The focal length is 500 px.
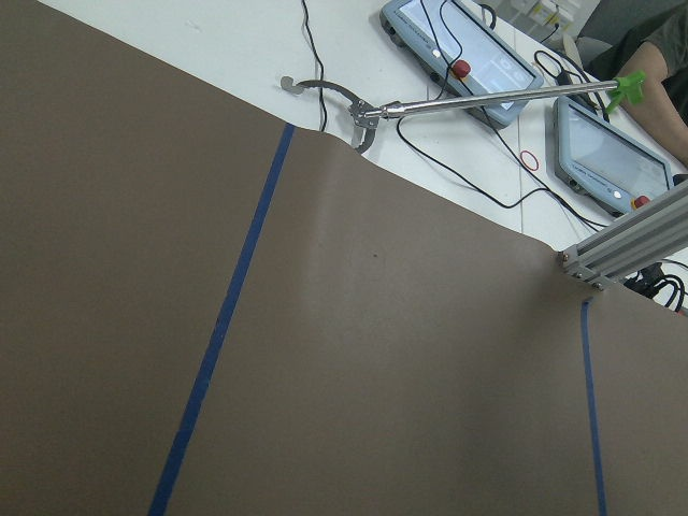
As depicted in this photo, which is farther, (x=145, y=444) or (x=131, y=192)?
(x=131, y=192)

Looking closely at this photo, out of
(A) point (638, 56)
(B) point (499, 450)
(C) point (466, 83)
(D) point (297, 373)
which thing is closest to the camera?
(D) point (297, 373)

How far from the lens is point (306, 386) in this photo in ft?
1.314

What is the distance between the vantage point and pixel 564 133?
92.7cm

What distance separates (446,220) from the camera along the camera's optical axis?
21.95 inches

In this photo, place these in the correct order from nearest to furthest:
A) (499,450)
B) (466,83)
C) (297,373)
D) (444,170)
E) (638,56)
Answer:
(297,373)
(499,450)
(444,170)
(466,83)
(638,56)

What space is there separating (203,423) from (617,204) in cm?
82.4

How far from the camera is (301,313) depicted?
428mm

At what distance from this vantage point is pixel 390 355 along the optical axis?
44.8 centimetres

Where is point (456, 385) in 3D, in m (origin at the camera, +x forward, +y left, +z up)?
(0.464, -0.104, -0.115)

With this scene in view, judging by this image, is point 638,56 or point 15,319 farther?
point 638,56

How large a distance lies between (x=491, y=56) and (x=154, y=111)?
2.280 ft

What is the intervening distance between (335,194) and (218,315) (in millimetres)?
180

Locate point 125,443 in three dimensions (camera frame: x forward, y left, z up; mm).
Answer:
(328, 144, -120)

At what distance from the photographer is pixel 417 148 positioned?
760 millimetres

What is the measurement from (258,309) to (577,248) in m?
0.395

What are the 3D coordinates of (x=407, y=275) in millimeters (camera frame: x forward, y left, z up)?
(499, -63, -15)

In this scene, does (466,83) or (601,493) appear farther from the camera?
(466,83)

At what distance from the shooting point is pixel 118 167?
1.360ft

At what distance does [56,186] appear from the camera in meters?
0.384

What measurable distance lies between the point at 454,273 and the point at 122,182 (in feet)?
1.080

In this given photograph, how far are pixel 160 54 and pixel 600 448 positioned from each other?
676 millimetres

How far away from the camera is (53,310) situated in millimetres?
345
